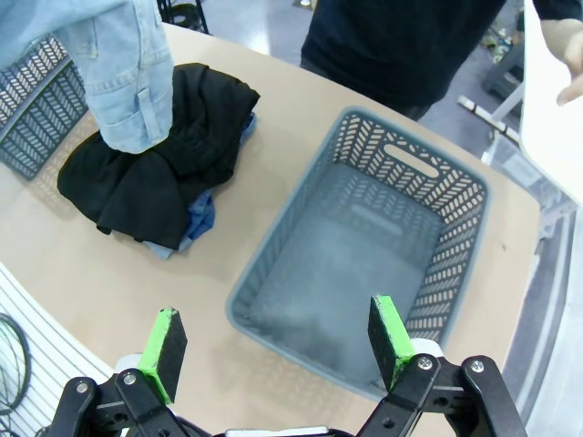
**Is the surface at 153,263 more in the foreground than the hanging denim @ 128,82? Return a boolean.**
false

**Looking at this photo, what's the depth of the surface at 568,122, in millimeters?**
634 millimeters

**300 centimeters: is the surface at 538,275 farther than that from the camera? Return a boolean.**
false

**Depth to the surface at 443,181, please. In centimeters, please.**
42.5 centimeters

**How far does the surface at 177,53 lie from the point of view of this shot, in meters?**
0.577 meters

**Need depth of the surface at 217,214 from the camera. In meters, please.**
0.472 meters

